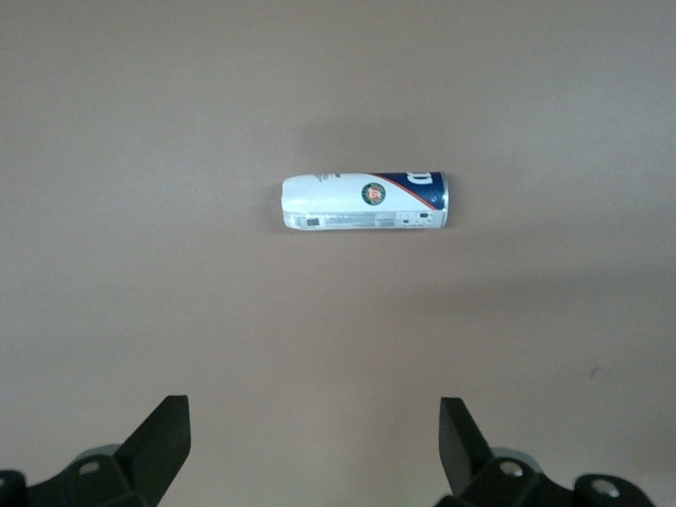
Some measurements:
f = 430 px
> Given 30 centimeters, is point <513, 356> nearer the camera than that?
nope
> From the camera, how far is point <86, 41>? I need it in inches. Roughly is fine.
23 inches from the camera.
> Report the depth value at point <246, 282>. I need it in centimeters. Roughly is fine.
It's 63 centimeters away.
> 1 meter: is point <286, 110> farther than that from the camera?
nope
